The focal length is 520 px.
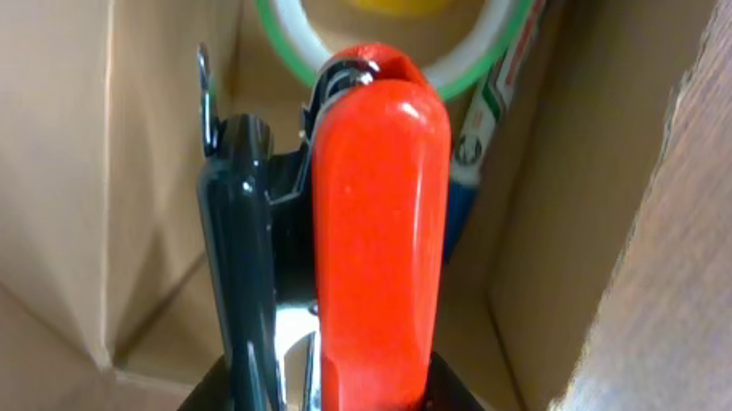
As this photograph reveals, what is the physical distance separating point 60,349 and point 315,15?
156 mm

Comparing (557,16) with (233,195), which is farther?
(557,16)

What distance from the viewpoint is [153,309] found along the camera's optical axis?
0.187 m

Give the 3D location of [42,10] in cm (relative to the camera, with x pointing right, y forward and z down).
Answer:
(-8.7, 13.3, -5.3)

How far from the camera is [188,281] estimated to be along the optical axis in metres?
0.213

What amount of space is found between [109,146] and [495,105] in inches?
5.60

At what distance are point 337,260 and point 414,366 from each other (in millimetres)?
21

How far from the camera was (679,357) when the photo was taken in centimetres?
25.7

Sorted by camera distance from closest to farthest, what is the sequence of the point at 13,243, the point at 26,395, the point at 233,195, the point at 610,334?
1. the point at 233,195
2. the point at 26,395
3. the point at 13,243
4. the point at 610,334

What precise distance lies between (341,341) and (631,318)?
0.224 m

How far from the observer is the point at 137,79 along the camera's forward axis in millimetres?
143

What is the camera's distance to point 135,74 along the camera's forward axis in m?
0.141

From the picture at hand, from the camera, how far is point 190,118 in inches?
7.34

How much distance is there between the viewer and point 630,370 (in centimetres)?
26.2

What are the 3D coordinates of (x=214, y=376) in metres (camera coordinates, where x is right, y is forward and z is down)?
(-0.023, 0.080, 0.026)

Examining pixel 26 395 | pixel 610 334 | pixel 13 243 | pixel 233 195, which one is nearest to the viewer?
pixel 233 195

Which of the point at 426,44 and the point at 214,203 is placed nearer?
the point at 214,203

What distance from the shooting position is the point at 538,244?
0.638ft

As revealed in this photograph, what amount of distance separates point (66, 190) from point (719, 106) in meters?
0.243

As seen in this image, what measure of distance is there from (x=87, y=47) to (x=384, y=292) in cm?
10.7

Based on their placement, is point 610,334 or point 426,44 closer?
point 426,44

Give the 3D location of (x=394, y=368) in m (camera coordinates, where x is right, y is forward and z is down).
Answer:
(0.004, 0.074, 0.023)

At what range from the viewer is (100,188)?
138 millimetres
